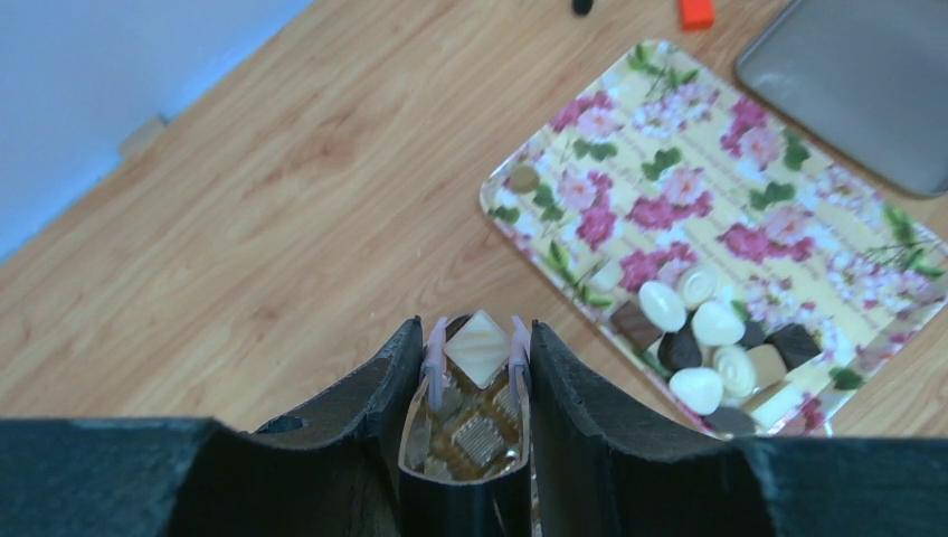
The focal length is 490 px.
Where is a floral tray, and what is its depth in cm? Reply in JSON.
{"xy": [682, 181], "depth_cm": 38.6}
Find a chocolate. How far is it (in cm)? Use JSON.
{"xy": [792, 338], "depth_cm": 33.4}
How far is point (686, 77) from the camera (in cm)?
40.8
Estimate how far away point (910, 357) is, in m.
0.33
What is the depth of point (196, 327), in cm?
42.9
